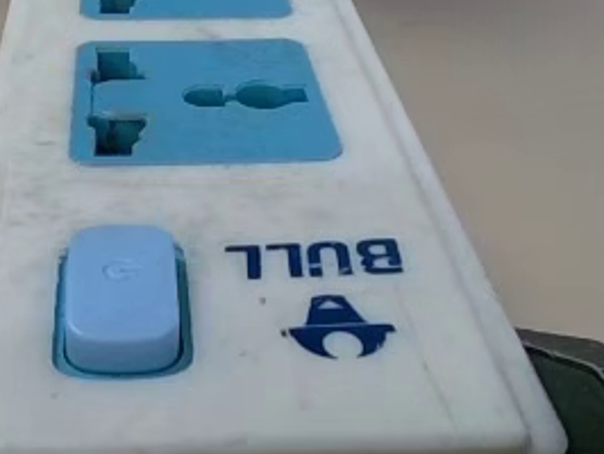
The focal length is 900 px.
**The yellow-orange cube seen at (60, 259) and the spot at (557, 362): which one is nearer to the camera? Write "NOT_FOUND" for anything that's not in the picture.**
NOT_FOUND

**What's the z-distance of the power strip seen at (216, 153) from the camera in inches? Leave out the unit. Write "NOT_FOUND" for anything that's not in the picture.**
4.1

